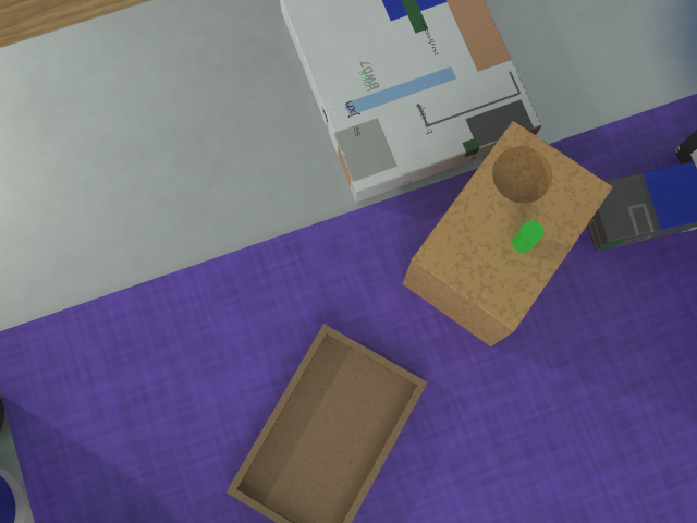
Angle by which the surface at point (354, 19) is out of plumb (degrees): 90
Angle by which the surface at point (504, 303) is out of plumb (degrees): 90
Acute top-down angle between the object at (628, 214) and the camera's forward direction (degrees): 76
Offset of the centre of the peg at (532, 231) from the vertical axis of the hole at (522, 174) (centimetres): 4
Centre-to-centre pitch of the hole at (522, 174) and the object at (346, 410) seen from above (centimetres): 17
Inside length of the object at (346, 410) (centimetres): 10
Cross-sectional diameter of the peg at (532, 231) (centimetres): 1
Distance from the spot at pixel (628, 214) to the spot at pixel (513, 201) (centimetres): 8
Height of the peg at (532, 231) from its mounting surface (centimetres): 2
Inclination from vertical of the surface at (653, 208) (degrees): 90
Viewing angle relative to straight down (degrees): 13
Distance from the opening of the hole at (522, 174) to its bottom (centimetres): 1
